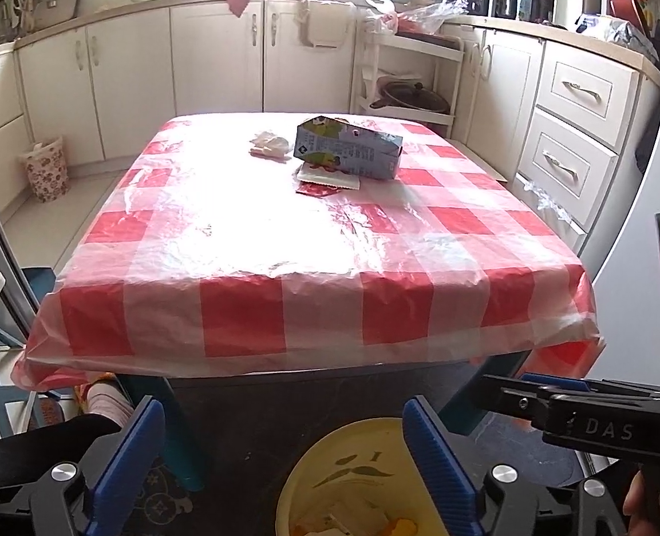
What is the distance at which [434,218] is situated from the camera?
1.130ft

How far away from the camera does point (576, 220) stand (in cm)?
74.7

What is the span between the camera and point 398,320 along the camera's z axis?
9.95 inches

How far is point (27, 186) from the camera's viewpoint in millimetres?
1139

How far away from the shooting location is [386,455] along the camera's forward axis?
389 millimetres

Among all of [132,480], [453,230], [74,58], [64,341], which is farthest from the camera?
[74,58]

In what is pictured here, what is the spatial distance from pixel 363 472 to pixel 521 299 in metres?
0.307

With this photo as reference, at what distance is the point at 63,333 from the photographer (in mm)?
202

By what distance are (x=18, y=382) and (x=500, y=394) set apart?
0.408 m

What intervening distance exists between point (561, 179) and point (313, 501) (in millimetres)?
941

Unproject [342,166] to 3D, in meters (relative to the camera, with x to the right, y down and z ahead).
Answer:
(0.017, -0.122, 0.412)

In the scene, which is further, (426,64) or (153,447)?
(426,64)

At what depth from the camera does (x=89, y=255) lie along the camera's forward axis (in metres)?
0.235

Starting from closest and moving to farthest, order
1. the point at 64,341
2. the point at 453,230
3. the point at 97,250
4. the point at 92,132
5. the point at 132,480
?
the point at 132,480
the point at 64,341
the point at 97,250
the point at 453,230
the point at 92,132

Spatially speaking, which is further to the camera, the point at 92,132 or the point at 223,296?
the point at 92,132

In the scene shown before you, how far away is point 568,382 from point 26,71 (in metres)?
1.895

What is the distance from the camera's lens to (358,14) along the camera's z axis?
112.3 cm

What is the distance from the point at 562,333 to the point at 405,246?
0.563 feet

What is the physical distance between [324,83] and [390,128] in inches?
35.79

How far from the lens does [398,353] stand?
258 mm

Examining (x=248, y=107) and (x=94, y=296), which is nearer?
(x=94, y=296)

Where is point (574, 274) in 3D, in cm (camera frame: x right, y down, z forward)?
(25.2, -0.1, 29.7)

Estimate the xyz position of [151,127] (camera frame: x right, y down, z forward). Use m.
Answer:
(-0.747, -0.635, 1.312)
